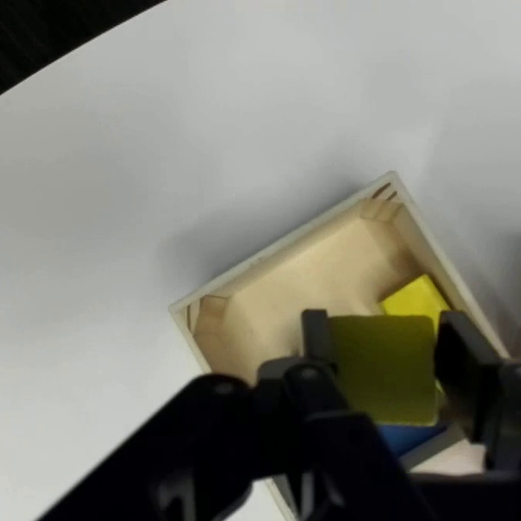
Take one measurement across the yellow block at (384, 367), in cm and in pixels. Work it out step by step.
Actual span ≈ 3.2 cm
Edges: (382, 314), (387, 424)
Apparent span = √((387 − 382)² + (424 − 314)²) = 110 px
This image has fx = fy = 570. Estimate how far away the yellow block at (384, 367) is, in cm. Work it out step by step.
Depth = focal length × actual span / apparent span = 570 × 3.2 / 110 = 16.6 cm
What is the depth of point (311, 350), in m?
0.140
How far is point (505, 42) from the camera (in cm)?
34.2
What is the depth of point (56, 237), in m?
0.363
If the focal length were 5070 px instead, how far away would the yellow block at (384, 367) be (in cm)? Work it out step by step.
Depth = focal length × actual span / apparent span = 5070 × 3.2 / 110 = 147.5 cm
